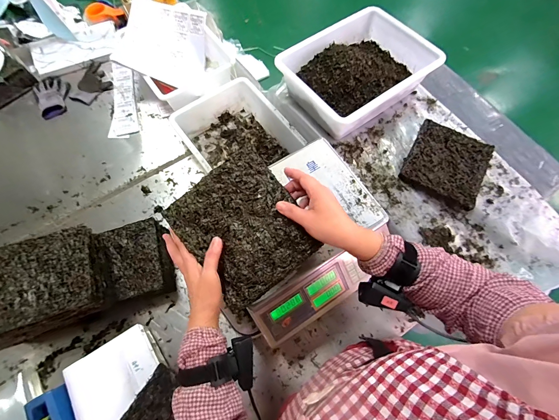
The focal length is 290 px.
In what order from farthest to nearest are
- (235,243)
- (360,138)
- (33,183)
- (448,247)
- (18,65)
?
1. (18,65)
2. (33,183)
3. (360,138)
4. (448,247)
5. (235,243)

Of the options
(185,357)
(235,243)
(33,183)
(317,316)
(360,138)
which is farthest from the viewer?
(33,183)

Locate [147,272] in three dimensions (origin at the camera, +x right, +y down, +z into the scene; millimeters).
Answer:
(-318, 151, 692)

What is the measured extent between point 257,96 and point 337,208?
0.60 meters

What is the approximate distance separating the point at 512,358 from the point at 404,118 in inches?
26.77

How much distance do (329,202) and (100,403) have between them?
2.168 ft

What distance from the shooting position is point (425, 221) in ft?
2.24

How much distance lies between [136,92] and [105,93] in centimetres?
10.9

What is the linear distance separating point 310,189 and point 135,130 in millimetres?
778

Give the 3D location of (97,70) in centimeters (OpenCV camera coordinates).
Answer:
(-65.9, -50.5, 104.1)

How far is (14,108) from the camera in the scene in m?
0.99

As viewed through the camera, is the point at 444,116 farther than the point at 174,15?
No

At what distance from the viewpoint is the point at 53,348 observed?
71.4 centimetres

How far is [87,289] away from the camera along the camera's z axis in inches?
23.29

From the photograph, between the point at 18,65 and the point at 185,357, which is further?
the point at 18,65

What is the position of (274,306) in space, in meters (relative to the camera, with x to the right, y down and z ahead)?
(-0.009, 0.182, 0.544)

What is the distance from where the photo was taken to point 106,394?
2.062 ft

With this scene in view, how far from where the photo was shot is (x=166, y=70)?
100.0cm

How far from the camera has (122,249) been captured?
28.12 inches

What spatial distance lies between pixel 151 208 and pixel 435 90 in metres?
1.36

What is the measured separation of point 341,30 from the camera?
829mm

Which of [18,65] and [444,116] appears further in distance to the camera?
[18,65]

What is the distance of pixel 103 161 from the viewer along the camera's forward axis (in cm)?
91.0
